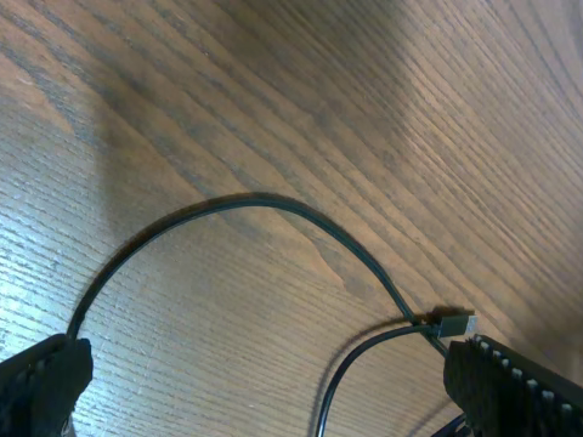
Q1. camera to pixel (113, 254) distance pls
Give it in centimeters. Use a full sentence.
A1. Pixel (113, 254) sits 17.8 centimeters from the camera.

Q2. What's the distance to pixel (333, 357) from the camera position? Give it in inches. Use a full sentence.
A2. Measured from the camera, pixel (333, 357) is 9.4 inches away.

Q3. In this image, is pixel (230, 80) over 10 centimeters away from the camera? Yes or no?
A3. Yes.

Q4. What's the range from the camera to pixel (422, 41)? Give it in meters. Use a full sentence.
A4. Pixel (422, 41) is at a depth of 0.225 meters.

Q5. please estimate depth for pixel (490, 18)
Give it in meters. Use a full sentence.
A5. In this image, the depth of pixel (490, 18) is roughly 0.242 meters.

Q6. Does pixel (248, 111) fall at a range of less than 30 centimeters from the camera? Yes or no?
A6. Yes.

